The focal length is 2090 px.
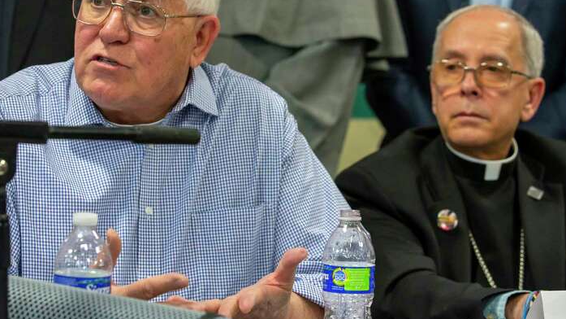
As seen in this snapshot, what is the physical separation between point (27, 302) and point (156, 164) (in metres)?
2.17

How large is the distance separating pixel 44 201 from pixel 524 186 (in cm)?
244

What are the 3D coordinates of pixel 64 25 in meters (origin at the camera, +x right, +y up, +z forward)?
(-0.74, 0.45, 7.12)

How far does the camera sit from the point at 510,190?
7.12 meters

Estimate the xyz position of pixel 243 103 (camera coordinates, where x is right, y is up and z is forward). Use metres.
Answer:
(-0.11, 0.15, 5.81)

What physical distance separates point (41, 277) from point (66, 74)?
2.58 ft

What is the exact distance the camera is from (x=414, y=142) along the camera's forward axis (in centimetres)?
713

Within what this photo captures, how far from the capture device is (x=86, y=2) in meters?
5.39

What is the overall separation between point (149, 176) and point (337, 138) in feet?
8.87

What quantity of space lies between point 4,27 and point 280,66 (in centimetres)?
112

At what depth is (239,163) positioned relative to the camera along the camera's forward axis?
5602 mm

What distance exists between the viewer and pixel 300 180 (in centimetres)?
565

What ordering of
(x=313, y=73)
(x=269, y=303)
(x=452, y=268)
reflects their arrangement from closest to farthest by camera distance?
(x=269, y=303)
(x=452, y=268)
(x=313, y=73)

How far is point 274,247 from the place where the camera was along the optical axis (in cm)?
560

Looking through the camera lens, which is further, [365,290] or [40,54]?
[40,54]

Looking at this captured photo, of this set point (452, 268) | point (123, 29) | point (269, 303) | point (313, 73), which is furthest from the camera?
point (313, 73)

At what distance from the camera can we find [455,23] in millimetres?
7163

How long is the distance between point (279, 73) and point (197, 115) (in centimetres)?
206

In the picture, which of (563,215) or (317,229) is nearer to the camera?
(317,229)

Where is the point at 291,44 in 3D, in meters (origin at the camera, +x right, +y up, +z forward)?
(0.03, 0.43, 7.81)

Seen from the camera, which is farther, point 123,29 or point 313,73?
point 313,73

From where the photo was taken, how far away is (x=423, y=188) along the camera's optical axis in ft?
22.5

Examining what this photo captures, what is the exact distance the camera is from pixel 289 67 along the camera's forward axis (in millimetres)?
7721
